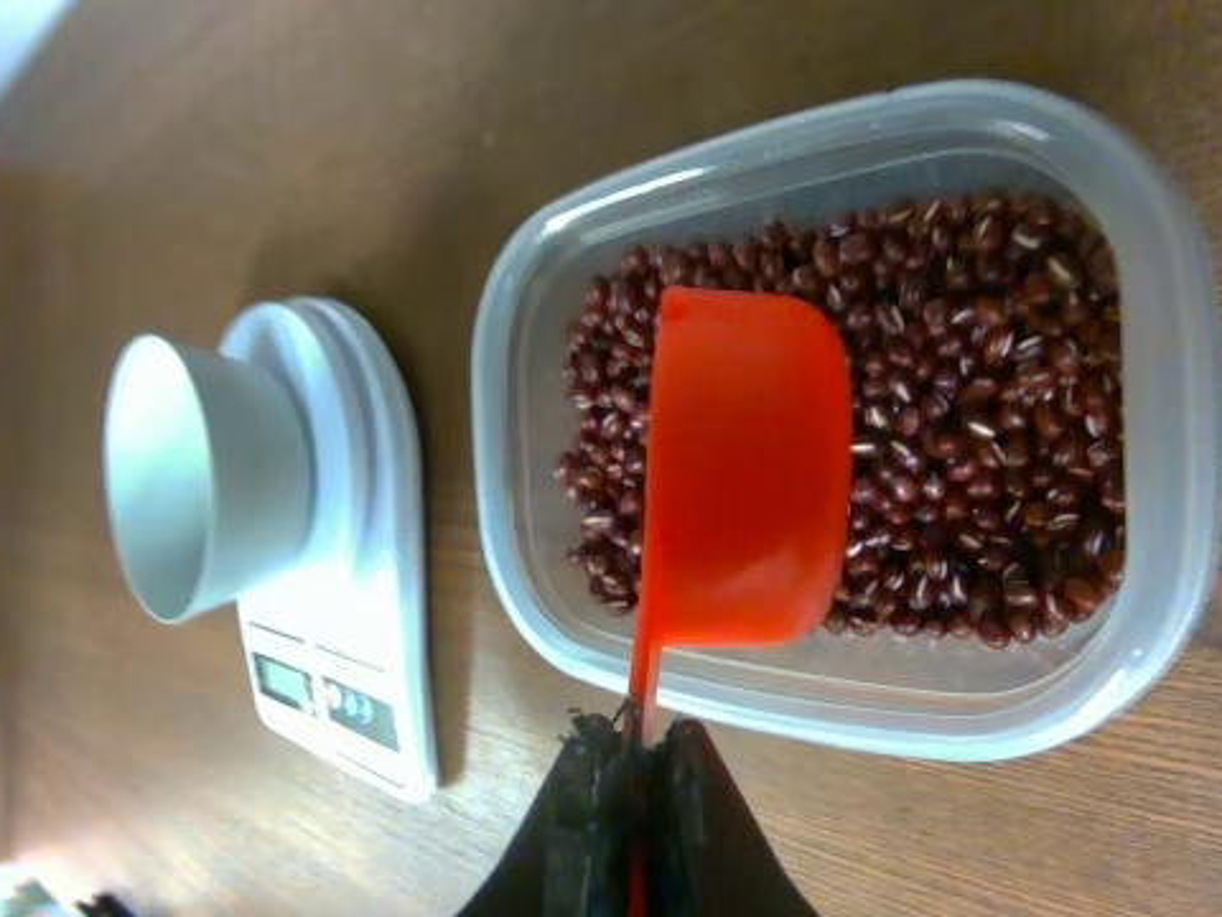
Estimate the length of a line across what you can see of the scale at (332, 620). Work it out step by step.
True size ≈ 22.1 cm
Edges: (312, 300), (344, 770)
Size in pixels = √((344 − 312)² + (770 − 300)²) = 471 px
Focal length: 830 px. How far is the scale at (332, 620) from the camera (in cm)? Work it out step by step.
Distance = focal length × true size / size in pixels = 830 × 22.1 / 471 = 38.9 cm
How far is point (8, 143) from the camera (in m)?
0.791
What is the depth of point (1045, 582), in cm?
16.4
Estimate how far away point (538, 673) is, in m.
0.321
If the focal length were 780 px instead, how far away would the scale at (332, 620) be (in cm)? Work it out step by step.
Distance = focal length × true size / size in pixels = 780 × 22.1 / 471 = 36.6 cm
